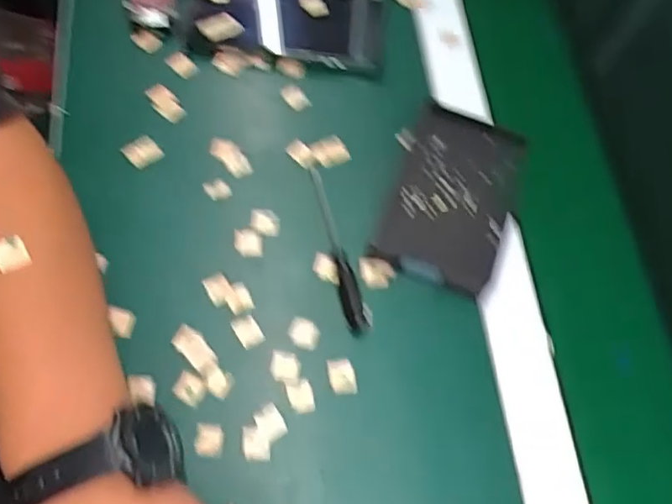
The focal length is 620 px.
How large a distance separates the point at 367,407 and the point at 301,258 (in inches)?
4.55

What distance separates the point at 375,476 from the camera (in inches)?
15.46

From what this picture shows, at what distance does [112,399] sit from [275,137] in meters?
0.24

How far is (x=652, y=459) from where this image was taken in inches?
25.65

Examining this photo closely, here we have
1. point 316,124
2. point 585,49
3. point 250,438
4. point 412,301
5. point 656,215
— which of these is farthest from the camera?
point 585,49

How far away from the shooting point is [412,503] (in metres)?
0.39

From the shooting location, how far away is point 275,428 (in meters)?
0.39

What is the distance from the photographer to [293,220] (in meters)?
0.46

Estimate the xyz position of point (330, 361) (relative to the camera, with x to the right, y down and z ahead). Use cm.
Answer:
(-0.4, 7.3, 41.3)

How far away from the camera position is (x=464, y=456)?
1.281 ft

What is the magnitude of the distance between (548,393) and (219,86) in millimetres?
348

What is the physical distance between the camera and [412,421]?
39.6 cm

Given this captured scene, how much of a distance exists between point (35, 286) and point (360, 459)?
21.8cm

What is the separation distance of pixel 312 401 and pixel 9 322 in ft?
0.61

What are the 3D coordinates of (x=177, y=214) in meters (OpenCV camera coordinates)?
(-0.126, -0.030, 0.492)

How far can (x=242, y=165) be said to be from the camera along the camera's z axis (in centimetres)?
47.1

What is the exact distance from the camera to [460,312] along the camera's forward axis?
423 millimetres

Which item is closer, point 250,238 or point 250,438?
point 250,438

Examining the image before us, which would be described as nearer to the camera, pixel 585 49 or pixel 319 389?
pixel 319 389

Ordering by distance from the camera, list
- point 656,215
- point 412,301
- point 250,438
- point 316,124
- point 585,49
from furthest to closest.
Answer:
point 585,49, point 656,215, point 316,124, point 412,301, point 250,438

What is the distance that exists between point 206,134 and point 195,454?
0.24 metres

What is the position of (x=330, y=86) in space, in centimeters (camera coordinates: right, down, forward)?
(-0.4, -13.5, 50.9)

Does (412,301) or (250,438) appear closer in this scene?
(250,438)
